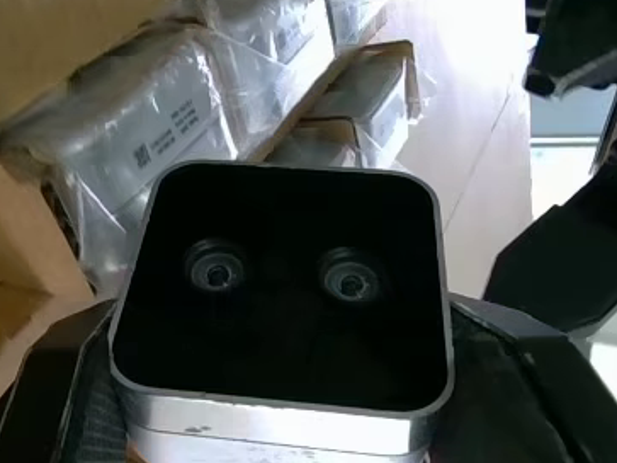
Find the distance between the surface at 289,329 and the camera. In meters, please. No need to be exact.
0.09 m

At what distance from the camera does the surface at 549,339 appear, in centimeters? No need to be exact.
8 cm

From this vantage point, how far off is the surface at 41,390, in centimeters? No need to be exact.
7 cm

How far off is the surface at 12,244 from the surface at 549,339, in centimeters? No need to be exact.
7 cm

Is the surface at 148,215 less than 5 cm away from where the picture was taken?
No

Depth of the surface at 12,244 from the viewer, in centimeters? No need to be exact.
10 cm

